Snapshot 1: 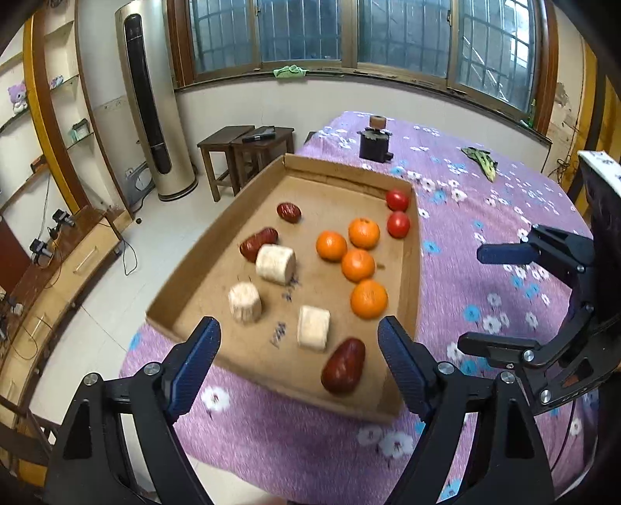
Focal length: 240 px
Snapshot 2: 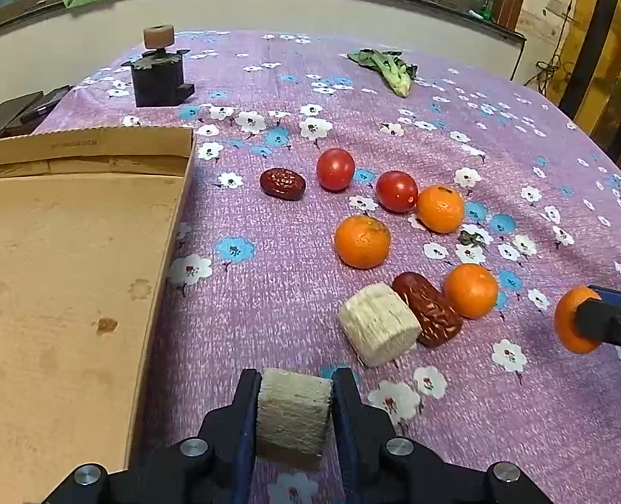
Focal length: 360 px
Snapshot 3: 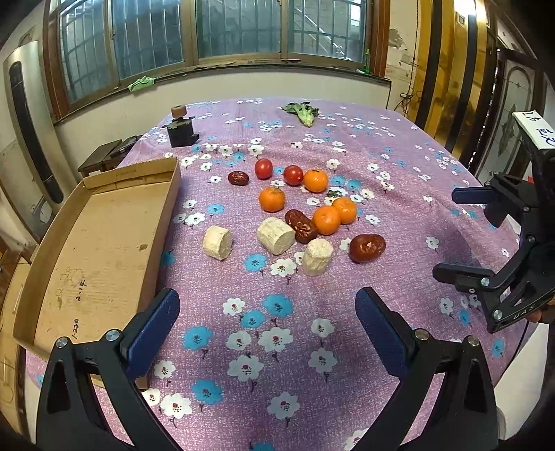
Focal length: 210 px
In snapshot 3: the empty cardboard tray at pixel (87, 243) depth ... 21.9 centimetres
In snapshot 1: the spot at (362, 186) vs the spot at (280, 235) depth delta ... 6.4 centimetres
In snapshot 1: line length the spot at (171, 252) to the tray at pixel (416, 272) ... 146.0 centimetres
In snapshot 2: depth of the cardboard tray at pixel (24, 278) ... 16.2 centimetres
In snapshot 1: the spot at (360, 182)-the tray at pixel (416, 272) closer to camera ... the tray at pixel (416, 272)
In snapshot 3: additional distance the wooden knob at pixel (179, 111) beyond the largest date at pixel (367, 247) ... 17.5 centimetres
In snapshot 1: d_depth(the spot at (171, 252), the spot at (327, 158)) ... 93.3 centimetres
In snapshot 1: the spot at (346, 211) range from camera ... 31.3 centimetres
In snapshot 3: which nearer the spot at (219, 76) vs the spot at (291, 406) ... the spot at (291, 406)
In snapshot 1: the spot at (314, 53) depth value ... 120.3 centimetres
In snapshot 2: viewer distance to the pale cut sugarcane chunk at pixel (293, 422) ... 9.5 centimetres
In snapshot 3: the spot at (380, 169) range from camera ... 31.9 centimetres
